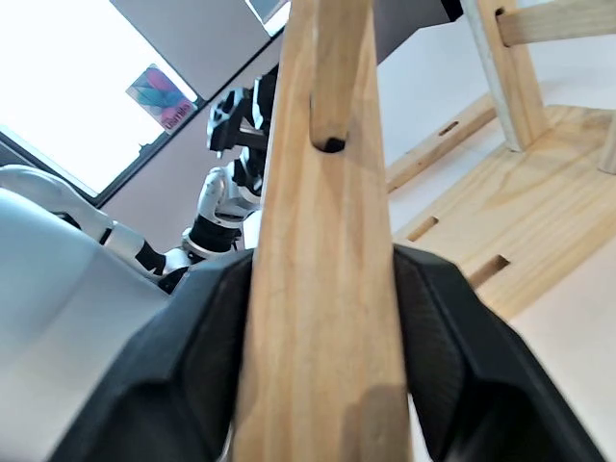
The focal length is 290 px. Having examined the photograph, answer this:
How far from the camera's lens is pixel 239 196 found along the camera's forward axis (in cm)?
37.6

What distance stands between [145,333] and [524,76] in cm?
34.1

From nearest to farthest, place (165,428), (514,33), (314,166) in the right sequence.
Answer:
(165,428), (314,166), (514,33)

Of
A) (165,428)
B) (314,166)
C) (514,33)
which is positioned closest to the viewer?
(165,428)

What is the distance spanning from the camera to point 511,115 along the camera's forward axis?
10.77 inches

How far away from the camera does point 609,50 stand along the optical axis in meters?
0.335

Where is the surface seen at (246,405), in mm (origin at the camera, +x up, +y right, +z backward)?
(-37, -15, -67)

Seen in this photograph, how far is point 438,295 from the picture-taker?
0.063 meters

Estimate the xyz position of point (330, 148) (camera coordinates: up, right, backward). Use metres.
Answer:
(0.030, 0.006, -0.091)

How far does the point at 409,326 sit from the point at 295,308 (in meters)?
0.029

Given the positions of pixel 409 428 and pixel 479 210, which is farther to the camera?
pixel 479 210

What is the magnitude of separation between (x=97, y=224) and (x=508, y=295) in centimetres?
43.5

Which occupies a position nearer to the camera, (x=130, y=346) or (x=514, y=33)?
(x=130, y=346)

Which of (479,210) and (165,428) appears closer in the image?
(165,428)

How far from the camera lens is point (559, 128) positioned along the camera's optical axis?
27.7cm

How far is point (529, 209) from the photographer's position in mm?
244

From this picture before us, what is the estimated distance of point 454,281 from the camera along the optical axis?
66 mm

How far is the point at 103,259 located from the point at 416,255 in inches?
12.35

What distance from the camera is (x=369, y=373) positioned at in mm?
71

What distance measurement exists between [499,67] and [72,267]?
1.354 ft

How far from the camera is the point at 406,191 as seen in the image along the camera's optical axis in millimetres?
396

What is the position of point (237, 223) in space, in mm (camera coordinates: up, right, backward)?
(31, -106, -412)

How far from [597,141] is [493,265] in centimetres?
14.4
